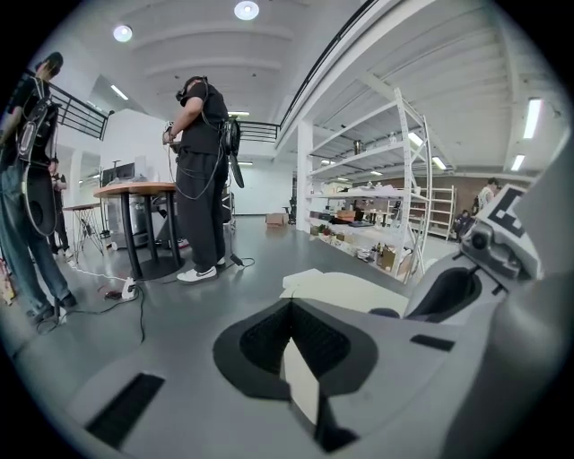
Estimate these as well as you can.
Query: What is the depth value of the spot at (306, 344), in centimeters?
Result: The spot at (306, 344) sits about 8.2 centimeters away.
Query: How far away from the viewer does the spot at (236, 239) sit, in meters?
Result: Roughly 2.132 meters from the viewpoint.
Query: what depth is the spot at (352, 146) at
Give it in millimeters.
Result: About 1902 millimeters from the camera.
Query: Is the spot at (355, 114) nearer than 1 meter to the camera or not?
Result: No.
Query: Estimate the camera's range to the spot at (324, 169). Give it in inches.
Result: That's 79.0 inches.
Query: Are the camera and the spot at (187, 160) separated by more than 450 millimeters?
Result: Yes.
